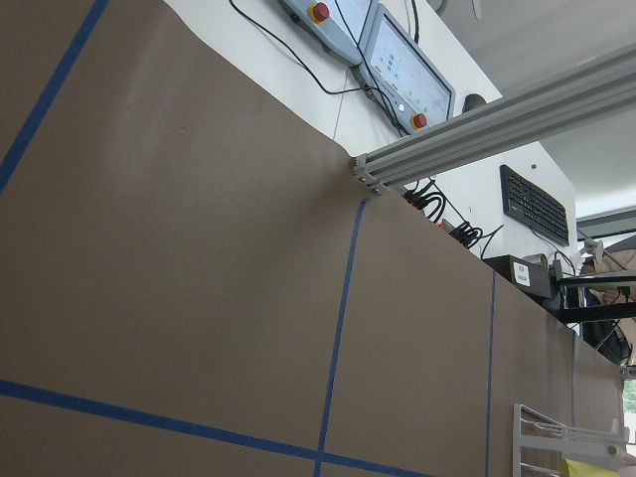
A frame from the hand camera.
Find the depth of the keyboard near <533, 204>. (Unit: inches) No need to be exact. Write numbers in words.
Fifty-five inches.
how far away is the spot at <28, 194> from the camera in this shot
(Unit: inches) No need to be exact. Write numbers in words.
Fifteen inches.
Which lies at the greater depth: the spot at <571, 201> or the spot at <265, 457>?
The spot at <571, 201>.
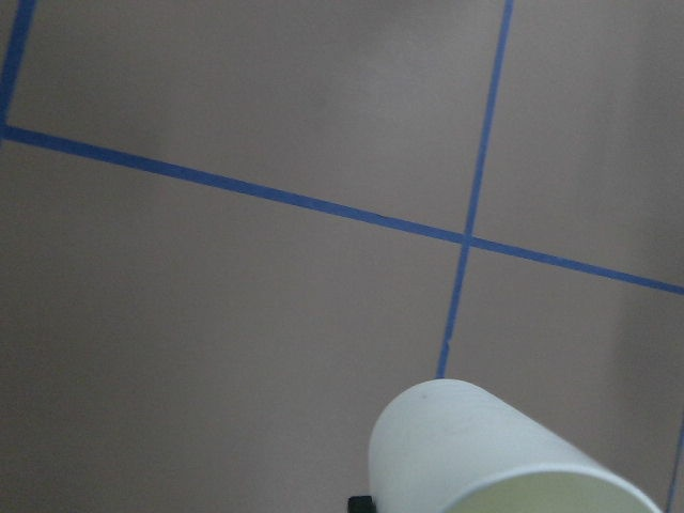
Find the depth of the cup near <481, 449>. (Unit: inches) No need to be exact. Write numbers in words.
Five inches.
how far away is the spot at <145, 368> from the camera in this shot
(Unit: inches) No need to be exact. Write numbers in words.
Fifteen inches.
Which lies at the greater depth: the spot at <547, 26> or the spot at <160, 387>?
The spot at <547, 26>.
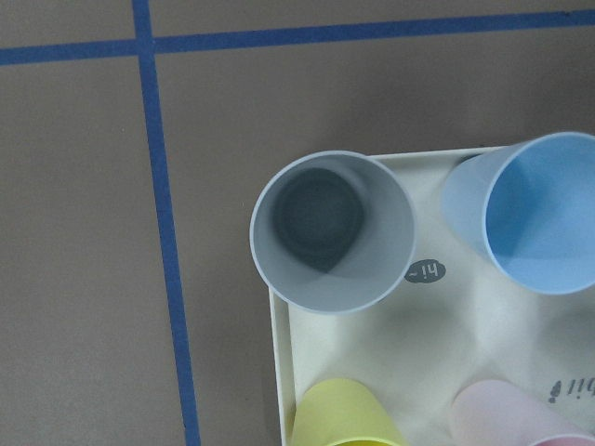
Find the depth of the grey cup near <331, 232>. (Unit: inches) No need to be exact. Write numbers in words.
Eleven inches.
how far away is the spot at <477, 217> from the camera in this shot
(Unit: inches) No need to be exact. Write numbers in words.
Eight inches.
